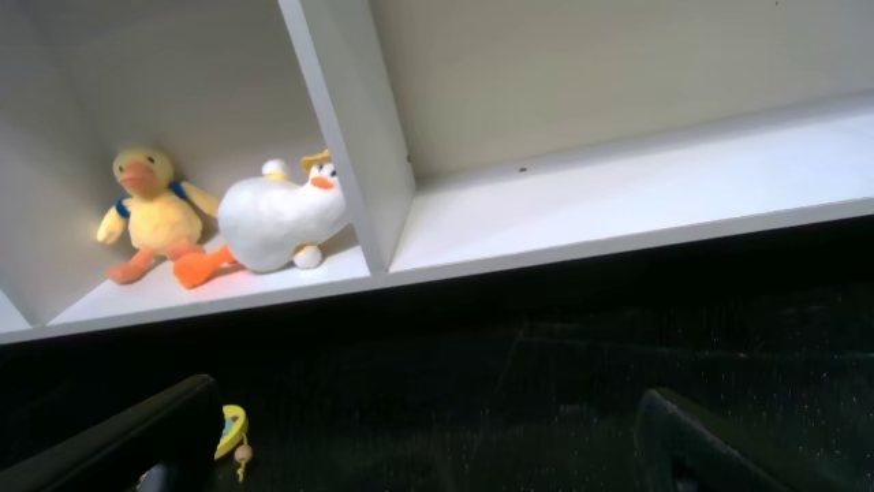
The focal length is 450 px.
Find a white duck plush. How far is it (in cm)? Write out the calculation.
Position in the image: (280, 216)
Edges: (249, 178), (265, 271)
Apparent size = √((265 - 249)² + (271 - 178)²) = 94 px
Real size ≈ 7.6 cm
Depth = focal length × real size / apparent size = 450 × 7.6 / 94 = 36.4 cm
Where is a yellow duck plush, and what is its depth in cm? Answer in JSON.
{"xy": [159, 217], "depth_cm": 42.9}
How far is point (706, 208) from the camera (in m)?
0.302
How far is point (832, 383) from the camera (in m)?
0.263
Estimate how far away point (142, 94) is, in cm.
42.6
